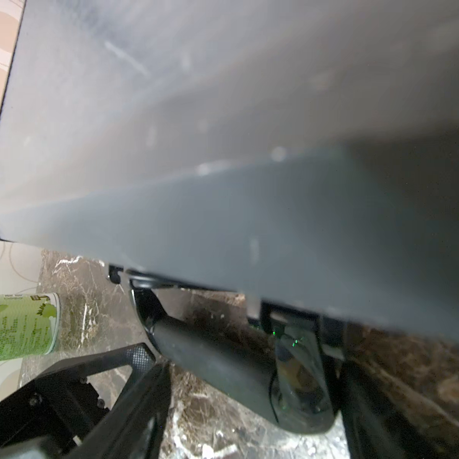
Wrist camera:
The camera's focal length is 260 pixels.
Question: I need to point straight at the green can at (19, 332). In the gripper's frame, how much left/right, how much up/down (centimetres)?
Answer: 28.0 cm left / 15.1 cm down

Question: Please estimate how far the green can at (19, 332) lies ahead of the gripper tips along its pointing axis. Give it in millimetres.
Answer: 156 mm

